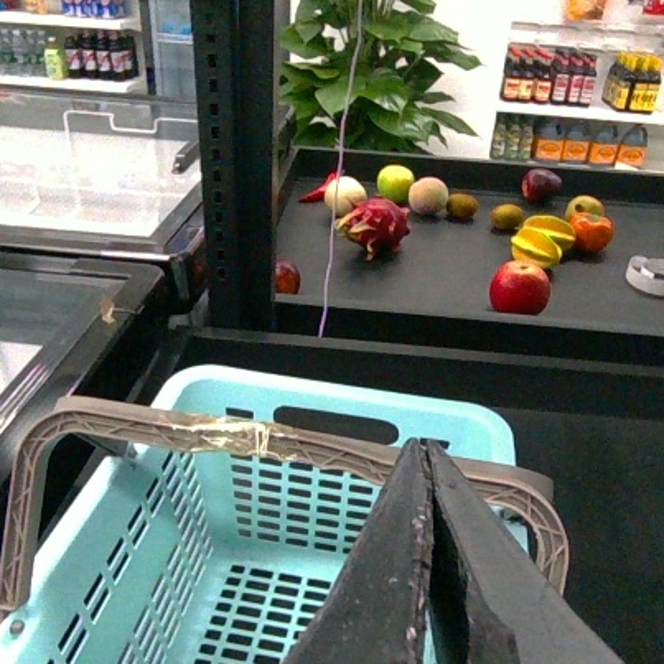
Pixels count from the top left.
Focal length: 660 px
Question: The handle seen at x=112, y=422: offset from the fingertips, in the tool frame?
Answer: left 13.2 centimeters / down 13.9 centimeters / forward 19.0 centimeters

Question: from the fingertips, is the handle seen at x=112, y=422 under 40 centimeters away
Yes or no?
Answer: yes

